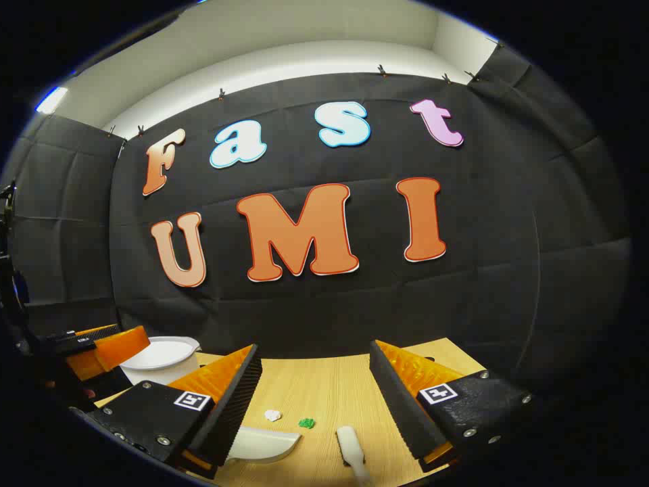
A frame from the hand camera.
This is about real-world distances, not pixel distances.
- Distance of the spot at [288, 331] relative to the spot at [347, 161]? Reply in plain English.
- About 65.2 centimetres, straight-line.
- Please determine how far apart the spot at [387, 210] and the spot at [264, 136] are. Reply in plain English.
- 49.8 centimetres
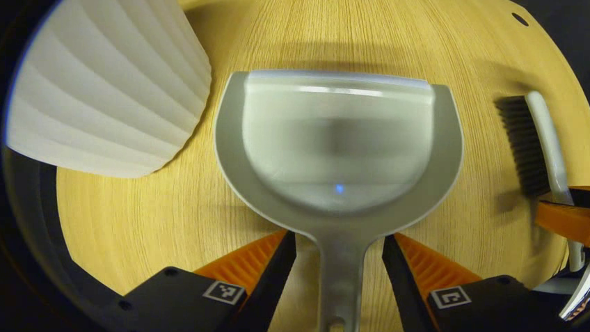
- Distance of the spot at [232, 278] relative to the spot at [426, 256]? Reply in plain English.
- About 9.7 centimetres, straight-line.
- Please determine how far apart the spot at [206, 197] and the spot at [173, 215] are. Reply in plain English.
- 4.4 centimetres
